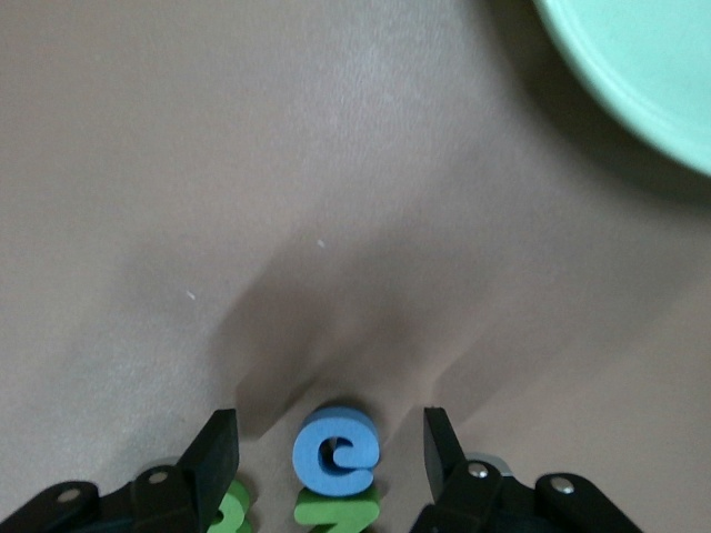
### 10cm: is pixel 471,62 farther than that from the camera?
yep

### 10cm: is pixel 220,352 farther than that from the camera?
yep

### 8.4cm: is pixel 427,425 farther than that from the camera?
yep

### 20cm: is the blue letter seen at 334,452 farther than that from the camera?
nope

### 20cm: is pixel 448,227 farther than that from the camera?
nope

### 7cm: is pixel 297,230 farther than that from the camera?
yep

